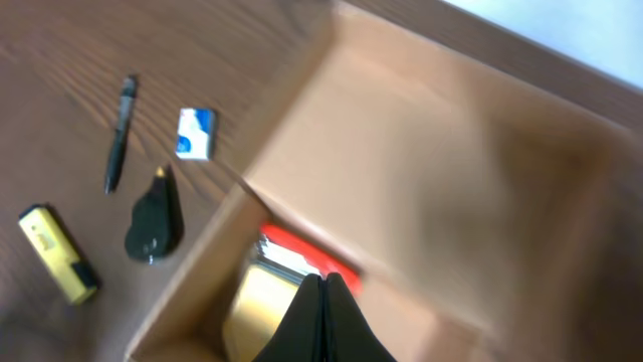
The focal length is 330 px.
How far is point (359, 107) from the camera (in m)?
0.24
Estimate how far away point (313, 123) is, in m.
0.24
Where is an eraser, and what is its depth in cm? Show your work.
Position in the image: (197, 119)
Opposite edges: (192, 159), (198, 108)
Apparent size = √((198 − 192)² + (159 − 108)²) = 51 px
Actual size ≈ 5.6 cm
Depth = focal length × actual size / apparent size = 330 × 5.6 / 51 = 36.2 cm
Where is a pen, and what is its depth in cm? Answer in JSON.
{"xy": [117, 154], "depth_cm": 35.0}
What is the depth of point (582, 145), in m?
0.21
